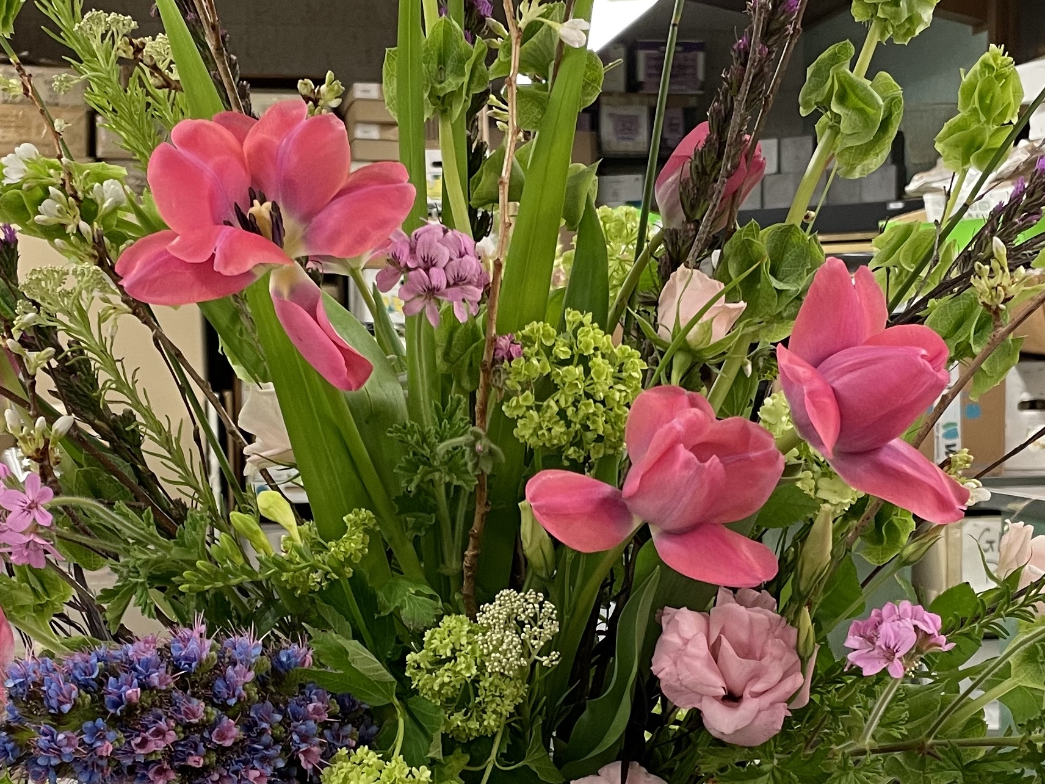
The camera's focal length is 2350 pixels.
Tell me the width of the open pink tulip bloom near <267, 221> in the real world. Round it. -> 8 cm
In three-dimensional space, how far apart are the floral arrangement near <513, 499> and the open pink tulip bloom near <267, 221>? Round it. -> 17 cm
